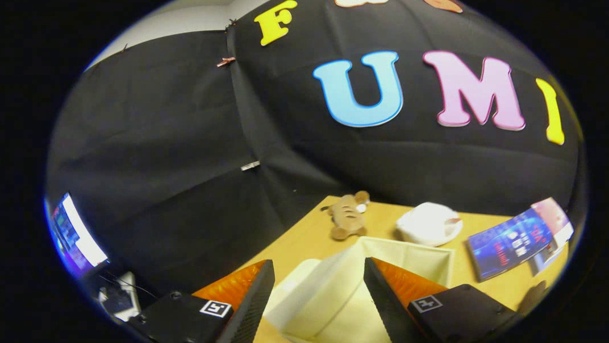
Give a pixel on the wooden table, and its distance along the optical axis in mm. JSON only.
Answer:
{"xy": [303, 239], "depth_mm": 634}

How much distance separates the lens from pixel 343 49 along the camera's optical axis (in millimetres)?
585

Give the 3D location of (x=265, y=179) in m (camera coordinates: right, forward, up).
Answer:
(-0.227, 1.052, -0.050)

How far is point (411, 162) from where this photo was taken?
0.627 meters

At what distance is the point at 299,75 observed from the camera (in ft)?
2.487

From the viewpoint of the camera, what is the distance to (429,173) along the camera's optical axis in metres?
0.592

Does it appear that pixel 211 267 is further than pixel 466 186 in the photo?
Yes

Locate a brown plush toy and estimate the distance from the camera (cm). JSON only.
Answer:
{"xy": [348, 217], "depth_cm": 61.1}

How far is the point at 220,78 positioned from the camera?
866 millimetres

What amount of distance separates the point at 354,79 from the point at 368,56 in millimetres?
127

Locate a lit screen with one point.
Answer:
(73, 234)

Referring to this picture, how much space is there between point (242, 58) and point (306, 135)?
71.7 centimetres

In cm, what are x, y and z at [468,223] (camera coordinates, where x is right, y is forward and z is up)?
(54.7, 41.7, -18.4)

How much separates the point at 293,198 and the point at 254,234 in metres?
0.331

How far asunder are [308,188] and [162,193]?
0.750m

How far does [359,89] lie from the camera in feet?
2.077

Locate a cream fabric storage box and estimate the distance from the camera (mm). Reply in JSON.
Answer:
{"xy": [405, 253], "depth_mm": 279}

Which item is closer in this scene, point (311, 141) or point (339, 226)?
point (339, 226)

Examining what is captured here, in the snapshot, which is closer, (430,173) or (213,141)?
(430,173)

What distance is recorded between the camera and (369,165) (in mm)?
745

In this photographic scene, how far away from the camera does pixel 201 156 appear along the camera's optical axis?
80.0 centimetres
